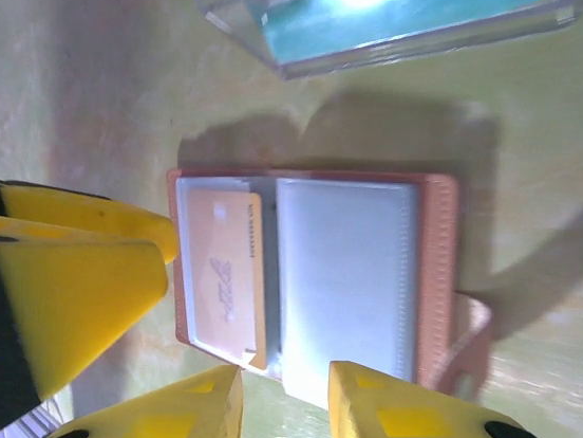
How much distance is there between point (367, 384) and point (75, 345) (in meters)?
0.063

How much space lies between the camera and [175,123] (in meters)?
0.229

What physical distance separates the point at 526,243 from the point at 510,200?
0.047 feet

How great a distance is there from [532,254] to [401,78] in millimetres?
72

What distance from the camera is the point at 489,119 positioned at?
13.0 cm

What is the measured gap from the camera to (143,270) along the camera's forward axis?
103mm

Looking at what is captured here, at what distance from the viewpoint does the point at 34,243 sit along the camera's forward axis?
3.25 inches

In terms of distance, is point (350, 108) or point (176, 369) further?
point (176, 369)

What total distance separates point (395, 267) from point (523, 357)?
0.161 ft

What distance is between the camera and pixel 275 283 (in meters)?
0.184

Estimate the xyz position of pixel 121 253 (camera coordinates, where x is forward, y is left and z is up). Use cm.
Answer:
(9.8, 4.1, -0.8)

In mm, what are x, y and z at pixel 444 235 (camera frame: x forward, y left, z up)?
(137, -50, -5)

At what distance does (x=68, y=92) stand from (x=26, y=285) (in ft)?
0.913

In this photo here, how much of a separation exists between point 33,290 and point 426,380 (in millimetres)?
127

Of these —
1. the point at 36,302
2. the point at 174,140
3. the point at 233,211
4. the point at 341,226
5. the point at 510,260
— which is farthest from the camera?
the point at 174,140

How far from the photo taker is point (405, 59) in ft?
0.472

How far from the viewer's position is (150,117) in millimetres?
244

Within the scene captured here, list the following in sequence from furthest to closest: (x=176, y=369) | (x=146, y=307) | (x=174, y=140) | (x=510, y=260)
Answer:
(x=176, y=369) > (x=174, y=140) > (x=510, y=260) > (x=146, y=307)

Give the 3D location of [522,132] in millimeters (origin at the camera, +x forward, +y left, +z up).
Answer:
(125, -69, 26)

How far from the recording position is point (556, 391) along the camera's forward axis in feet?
0.425

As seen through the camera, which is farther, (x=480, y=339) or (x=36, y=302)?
(x=480, y=339)

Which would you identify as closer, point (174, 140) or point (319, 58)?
point (319, 58)

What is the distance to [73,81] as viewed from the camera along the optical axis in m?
0.300
